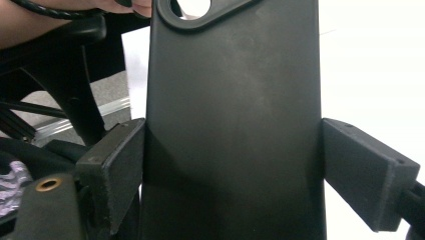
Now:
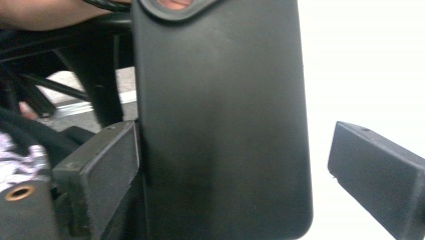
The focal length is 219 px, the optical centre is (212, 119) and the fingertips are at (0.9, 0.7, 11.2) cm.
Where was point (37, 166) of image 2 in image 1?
[20, 180]
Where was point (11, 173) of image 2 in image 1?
out of view
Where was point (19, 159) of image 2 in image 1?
[1, 177]
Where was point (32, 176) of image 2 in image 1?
[17, 190]
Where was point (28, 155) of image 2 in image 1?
[10, 172]
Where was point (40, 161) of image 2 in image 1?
[22, 174]
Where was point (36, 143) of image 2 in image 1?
[16, 159]
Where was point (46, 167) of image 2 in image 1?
[30, 180]
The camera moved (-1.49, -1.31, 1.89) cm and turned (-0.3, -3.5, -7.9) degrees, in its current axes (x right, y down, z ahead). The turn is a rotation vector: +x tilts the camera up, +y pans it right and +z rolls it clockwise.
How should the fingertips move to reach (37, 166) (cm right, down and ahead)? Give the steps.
Match in image 1: (20, 180)
Lens distortion: small
With the camera's turn undone = (20, 180) rotated by (0.3, 3.5, 7.9) degrees = (37, 151)
Disparity in y = 151 - 166 = -15 px
Pixels from centre = 151 - 119 = 32 px
Depth = (focal length × move down - pixels from centre × move ahead) / disparity = (219 × (-1.31) - 32 × 1.89) / (-15) = (-286.89 - 60.48) / (-15) = -347.37 / (-15) = 23.2 cm
Right of the camera ≈ -18.7 cm
Down from the camera ≈ 5.0 cm
From the fingertips = (right, down, depth) - fingertips = (-18.7, 5.0, 23.2) - (0.9, 0.7, 11.2) = (-19.6, 4.3, 12.0) cm
Between the fingers? no
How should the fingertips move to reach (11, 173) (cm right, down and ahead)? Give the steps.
Match in image 1: out of view, so can't triangulate
Depth ≈ 23.0 cm
Right of the camera ≈ -21.3 cm
Down from the camera ≈ 5.7 cm
From the fingertips = (right, down, depth) - fingertips = (-21.3, 5.7, 23.0) - (0.9, 0.7, 11.2) = (-22.2, 5.0, 11.8) cm
Between the fingers? no
